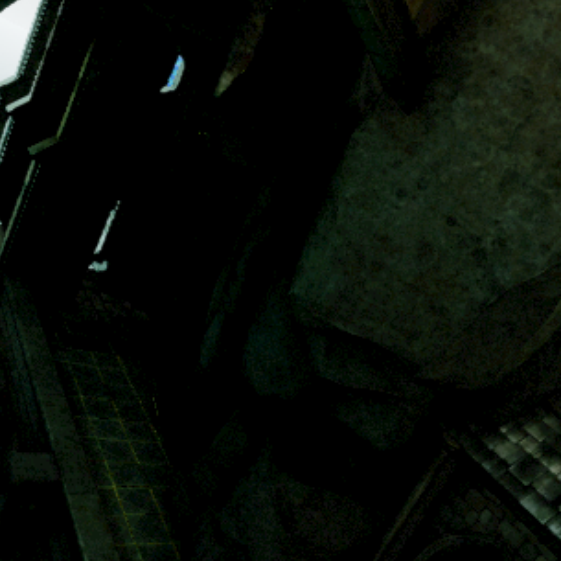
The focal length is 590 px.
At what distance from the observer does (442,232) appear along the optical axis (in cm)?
821

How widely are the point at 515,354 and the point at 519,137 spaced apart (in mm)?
3304

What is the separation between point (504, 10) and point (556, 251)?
122 inches

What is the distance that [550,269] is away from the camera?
24.7ft

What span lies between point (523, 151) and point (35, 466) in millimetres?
11198

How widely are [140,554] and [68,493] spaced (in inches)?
79.8

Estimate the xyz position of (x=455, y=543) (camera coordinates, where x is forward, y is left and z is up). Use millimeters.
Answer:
(9915, -3057, -4583)

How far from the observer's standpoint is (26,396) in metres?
15.8

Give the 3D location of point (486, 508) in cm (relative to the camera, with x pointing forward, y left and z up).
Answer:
(964, -350, -386)

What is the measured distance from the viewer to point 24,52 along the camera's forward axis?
26.7 meters

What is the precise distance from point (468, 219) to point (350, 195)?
1.75 m

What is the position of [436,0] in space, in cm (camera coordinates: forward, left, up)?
(747, -198, 349)

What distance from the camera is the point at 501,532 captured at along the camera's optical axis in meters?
9.35

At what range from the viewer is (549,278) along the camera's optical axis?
25.1 ft

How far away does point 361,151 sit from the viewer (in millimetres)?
8484

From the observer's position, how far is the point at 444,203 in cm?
808

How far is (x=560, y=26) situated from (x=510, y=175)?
1.83 m

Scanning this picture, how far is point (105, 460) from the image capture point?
14782 millimetres
